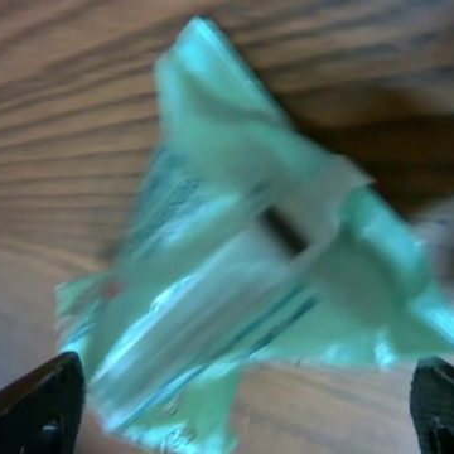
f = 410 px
Teleop check: in the wrist view, should I jog up or down to line up with the packet, and how far? Reply in plain English. 1.2 inches up in the tool frame.
